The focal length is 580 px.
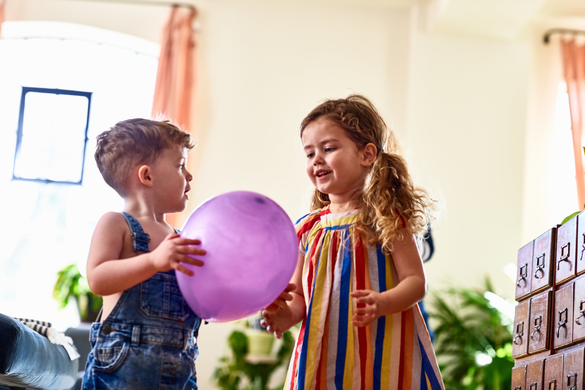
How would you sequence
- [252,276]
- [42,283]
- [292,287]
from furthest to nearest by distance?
[42,283] → [292,287] → [252,276]

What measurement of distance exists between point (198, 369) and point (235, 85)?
237cm

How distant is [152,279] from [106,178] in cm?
30

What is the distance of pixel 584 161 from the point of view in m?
4.93

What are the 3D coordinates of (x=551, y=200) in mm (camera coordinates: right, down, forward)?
(2174, 47, 4895)

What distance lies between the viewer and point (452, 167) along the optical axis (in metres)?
4.77

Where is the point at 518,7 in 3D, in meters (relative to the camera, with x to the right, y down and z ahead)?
(1.78, -1.47, 4.58)

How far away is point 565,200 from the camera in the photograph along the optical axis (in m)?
4.92

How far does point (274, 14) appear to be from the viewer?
5.12m

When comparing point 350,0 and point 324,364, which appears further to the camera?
point 350,0

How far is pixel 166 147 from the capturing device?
1.42m

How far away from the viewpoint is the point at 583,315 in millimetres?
1363

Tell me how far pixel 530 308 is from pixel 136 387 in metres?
1.15

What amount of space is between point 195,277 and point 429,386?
0.65m

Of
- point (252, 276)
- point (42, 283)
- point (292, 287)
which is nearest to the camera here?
point (252, 276)

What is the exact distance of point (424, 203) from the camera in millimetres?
1538

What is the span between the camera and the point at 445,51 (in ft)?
16.3

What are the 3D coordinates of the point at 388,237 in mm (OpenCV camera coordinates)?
(233, 102, 1412)

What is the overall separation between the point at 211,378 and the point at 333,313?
3366 millimetres

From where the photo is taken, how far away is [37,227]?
486 cm

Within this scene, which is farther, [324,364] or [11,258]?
[11,258]

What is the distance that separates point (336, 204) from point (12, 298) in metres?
4.03
